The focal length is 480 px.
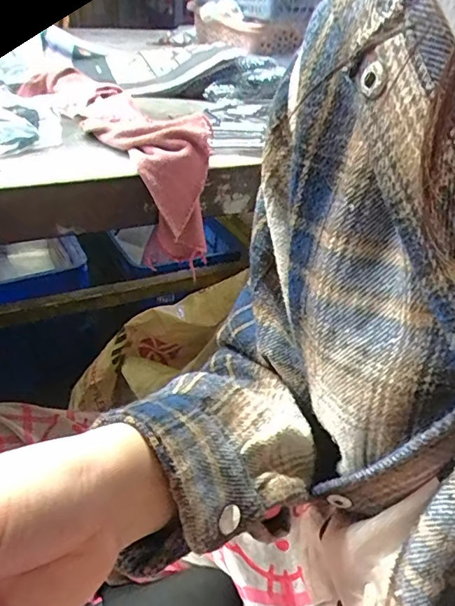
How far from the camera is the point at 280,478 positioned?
266mm

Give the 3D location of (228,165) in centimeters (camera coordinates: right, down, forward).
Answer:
(0.1, -13.3, 47.0)

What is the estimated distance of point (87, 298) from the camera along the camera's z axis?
1.137 metres

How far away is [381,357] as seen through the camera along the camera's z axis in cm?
22.1

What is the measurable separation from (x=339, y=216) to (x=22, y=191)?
10.58 inches

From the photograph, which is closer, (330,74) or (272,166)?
(330,74)

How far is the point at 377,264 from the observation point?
0.224 meters

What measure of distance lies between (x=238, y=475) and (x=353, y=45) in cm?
20.9

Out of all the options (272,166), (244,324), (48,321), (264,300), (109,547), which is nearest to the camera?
(109,547)

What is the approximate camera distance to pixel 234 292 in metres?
0.924

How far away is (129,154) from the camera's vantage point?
43.4cm

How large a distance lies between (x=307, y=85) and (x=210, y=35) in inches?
27.76

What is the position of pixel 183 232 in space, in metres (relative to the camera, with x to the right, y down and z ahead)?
(-0.040, -0.064, 0.444)

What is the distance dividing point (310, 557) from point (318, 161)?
0.900ft

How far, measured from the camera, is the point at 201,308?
3.088 ft

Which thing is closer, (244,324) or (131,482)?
(131,482)

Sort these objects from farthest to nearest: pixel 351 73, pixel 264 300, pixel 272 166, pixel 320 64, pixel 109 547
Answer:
pixel 264 300 > pixel 272 166 > pixel 320 64 > pixel 351 73 > pixel 109 547

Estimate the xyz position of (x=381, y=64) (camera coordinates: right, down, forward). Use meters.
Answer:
(0.062, -0.095, 0.194)

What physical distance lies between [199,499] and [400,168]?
169 mm

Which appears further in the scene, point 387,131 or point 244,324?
point 244,324

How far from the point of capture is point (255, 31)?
29.97 inches

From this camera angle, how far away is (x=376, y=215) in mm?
219

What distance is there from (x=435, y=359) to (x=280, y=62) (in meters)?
0.627
